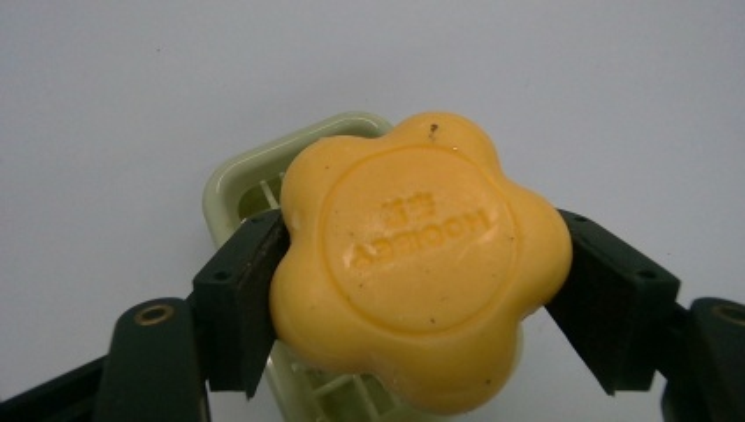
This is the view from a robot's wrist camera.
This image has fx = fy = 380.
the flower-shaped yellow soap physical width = 2.2 inches
